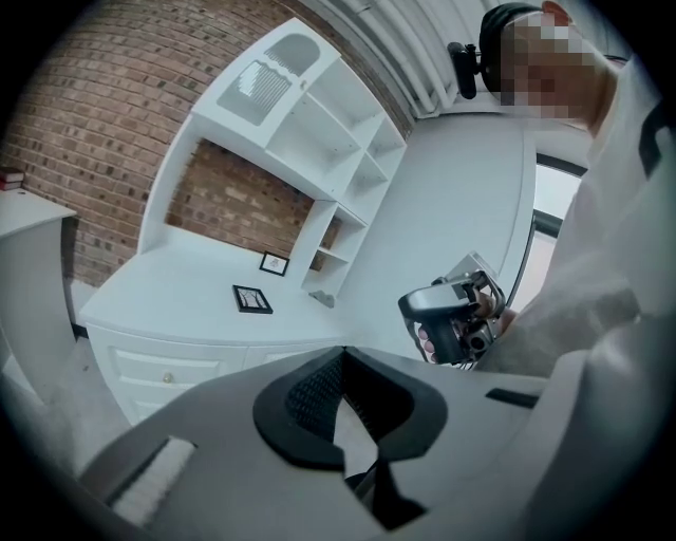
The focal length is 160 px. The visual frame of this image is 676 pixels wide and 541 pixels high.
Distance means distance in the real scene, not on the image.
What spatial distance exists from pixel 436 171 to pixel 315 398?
5.003 feet

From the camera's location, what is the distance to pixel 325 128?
0.67m

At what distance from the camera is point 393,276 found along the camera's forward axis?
1.13m

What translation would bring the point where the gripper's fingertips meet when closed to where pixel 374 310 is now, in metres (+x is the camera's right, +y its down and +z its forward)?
(0.239, 0.257, 1.054)

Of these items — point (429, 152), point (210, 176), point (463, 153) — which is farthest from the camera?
point (429, 152)

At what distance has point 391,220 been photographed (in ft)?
4.07

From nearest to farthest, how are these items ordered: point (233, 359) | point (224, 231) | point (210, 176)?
point (233, 359) < point (210, 176) < point (224, 231)

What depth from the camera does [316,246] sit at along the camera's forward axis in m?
0.81

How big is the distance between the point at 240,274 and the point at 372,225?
1.08 m

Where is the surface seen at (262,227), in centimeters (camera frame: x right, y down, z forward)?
(-47.1, -24.6, 88.1)

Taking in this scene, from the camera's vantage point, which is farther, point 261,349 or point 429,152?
point 429,152

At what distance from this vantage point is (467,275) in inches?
7.51

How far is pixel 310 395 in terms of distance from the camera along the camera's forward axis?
6.6cm

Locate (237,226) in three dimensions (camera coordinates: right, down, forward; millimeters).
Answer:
(-583, -236, 786)

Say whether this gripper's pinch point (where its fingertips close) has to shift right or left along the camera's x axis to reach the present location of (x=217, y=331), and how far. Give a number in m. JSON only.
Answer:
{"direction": "left", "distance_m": 0.302}

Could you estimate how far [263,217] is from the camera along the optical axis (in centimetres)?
86.1

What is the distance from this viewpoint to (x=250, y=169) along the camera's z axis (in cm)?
71.3

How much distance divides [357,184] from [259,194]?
0.68m

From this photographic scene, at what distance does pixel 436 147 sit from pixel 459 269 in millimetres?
1542

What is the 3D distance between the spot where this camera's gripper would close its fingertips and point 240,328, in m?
0.39

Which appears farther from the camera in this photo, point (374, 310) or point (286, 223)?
point (374, 310)

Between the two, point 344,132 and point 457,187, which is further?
point 457,187

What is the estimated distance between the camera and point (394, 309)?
107.0 cm

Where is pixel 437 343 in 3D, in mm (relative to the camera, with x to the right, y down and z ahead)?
(117, 91, 166)

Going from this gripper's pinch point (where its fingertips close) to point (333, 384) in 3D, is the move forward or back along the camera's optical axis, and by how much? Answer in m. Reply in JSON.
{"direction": "back", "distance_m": 0.023}

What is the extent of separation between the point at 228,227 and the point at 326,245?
0.67 metres

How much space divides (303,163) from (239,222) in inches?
19.50
